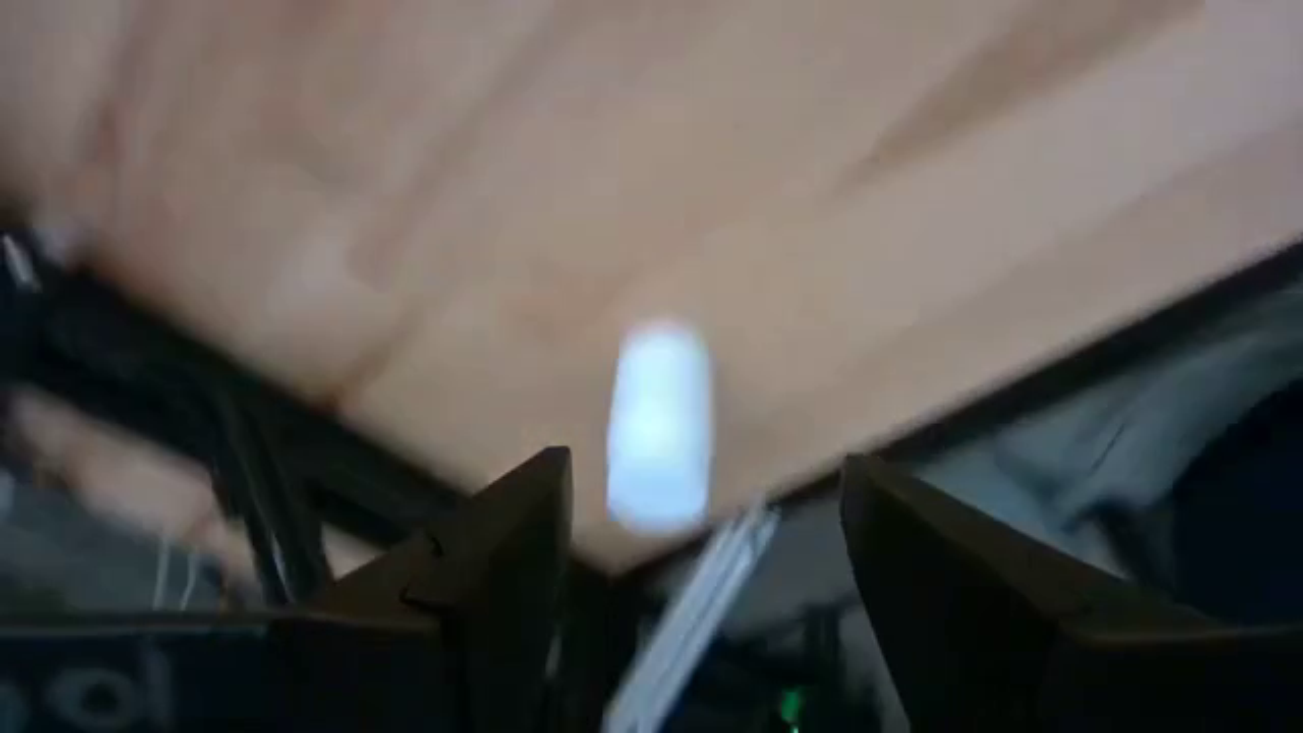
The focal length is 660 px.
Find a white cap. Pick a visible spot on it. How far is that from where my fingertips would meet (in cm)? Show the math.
Where the fingertips would meet: pixel (717, 487), depth ≈ 11.0 cm
White cap: pixel (662, 430), depth ≈ 25.1 cm
Ahead = object depth − fingertip depth = 25.1 − 11.0 = 14.1 cm
Right of the fingertips ≈ -0.8 cm
Down from the fingertips ≈ 0.3 cm
Straight-line distance = √(ahead² + right² + down²) = √(14.1² + (-0.8)² + 0.3²) = 14.1 cm
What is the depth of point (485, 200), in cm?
24.4
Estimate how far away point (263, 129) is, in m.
0.228
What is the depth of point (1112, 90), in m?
0.208
